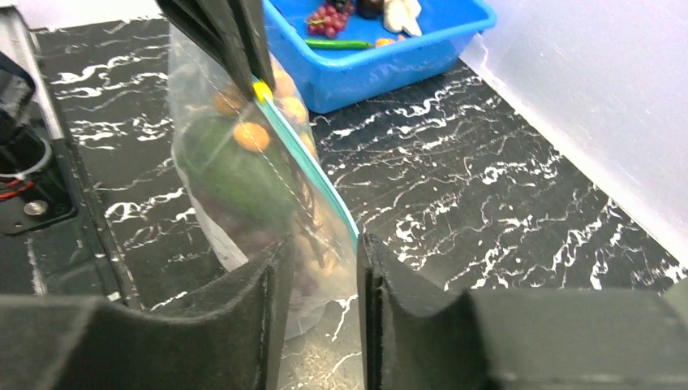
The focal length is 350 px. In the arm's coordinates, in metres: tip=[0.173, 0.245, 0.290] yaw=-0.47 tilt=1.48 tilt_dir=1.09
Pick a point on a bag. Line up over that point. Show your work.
Bag: pixel (264, 197)
Where the gripper would land: (288, 360)
Error right in the picture ≈ -0.032 m
Error up in the picture ≈ 0.063 m
Picture right, in the arm's axes = (cos(yaw), sin(yaw)) = (cos(-0.47), sin(-0.47)) = (0.892, -0.453)
Picture up, in the arm's axes = (-sin(yaw), cos(yaw)) = (0.453, 0.892)
Move = error right · picture right + error up · picture up = -0.032 · (0.892, -0.453) + 0.063 · (0.453, 0.892) = (0.000, 0.071) m
Goal = tip + move = (0.173, 0.245) + (0.000, 0.071) = (0.173, 0.316) m
Length of the move = √(0.000² + 0.071²) = 0.071 m
Lined up already (within 0.02 m)? 0.071 ≥ 0.02, so no
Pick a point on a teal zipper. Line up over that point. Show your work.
Teal zipper: pixel (297, 149)
Where the gripper would land: (288, 360)
Error right in the picture ≈ -0.013 m (as if seen from straight overhead; perspective puts the point's pixel right of the landing spot)
Error up in the picture ≈ 0.071 m
Picture right, in the arm's axes = (cos(yaw), sin(yaw)) = (cos(-0.47), sin(-0.47)) = (0.892, -0.453)
Picture up, in the arm's axes = (-sin(yaw), cos(yaw)) = (0.453, 0.892)
Move = error right · picture right + error up · picture up = -0.013 · (0.892, -0.453) + 0.071 · (0.453, 0.892) = (0.021, 0.069) m
Goal = tip + move = (0.173, 0.245) + (0.021, 0.069) = (0.194, 0.314) m
Length of the move = √(0.021² + 0.069²) = 0.072 m
Lined up already (within 0.02 m)? 0.072 ≥ 0.02, so no
